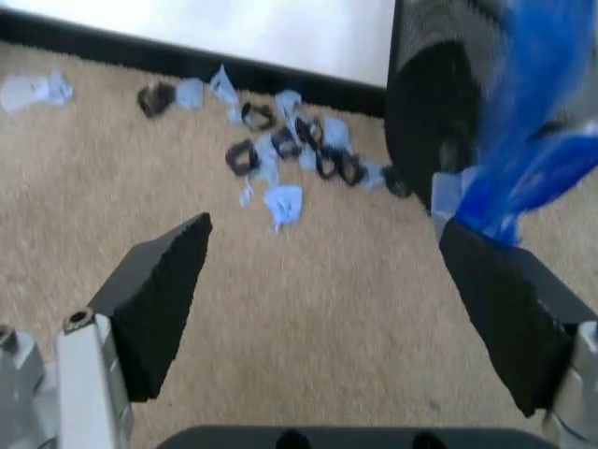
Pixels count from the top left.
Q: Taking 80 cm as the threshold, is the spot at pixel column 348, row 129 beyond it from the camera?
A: no
